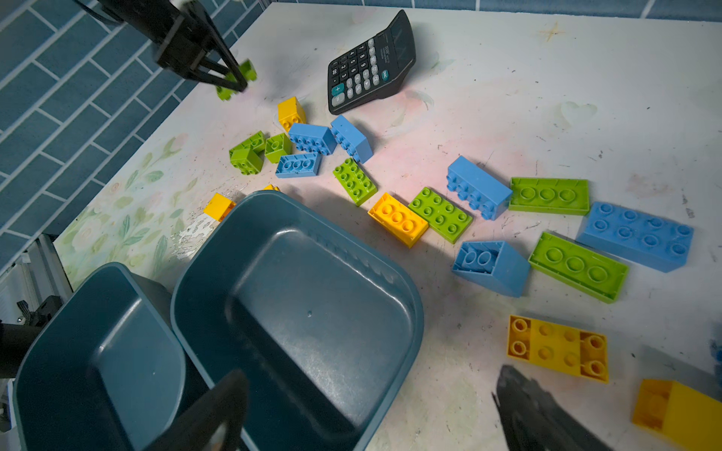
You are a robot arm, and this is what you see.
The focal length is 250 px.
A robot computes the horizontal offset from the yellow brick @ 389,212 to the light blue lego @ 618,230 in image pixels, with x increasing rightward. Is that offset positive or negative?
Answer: positive
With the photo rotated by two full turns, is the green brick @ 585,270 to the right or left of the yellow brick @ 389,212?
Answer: right
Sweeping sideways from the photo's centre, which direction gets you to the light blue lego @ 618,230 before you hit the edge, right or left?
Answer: right
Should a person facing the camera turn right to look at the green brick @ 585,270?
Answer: no
